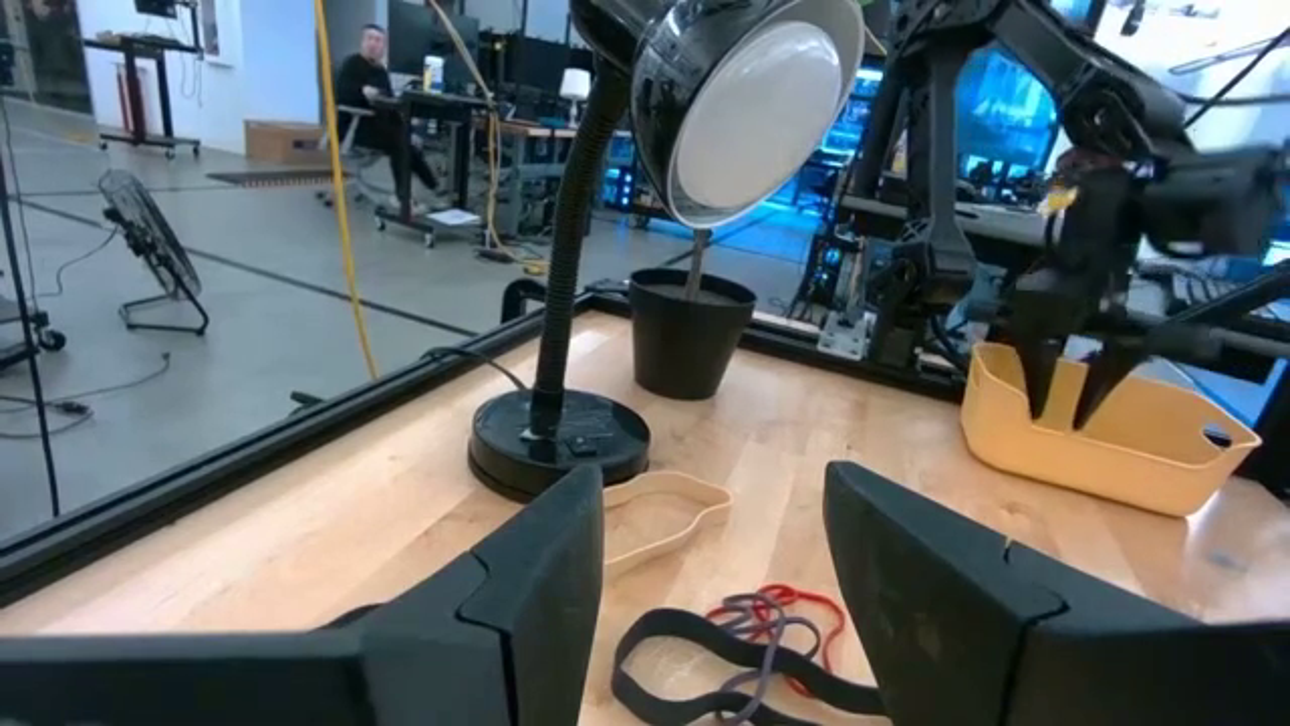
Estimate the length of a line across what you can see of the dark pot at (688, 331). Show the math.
Actual size ≈ 9.4 cm
Opposite edges: (633, 326), (736, 345)
Size in the image = √((736 − 633)² + (345 − 326)²) = 105 px
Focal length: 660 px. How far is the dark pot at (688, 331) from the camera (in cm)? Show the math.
Distance = focal length × actual size / size in the image = 660 × 9.4 / 105 = 59.1 cm
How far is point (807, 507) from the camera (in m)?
0.463
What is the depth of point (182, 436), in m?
1.893
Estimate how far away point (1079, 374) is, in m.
0.629
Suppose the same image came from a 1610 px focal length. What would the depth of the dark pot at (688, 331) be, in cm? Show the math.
Distance = focal length × actual size / size in the image = 1610 × 9.4 / 105 = 144.1 cm
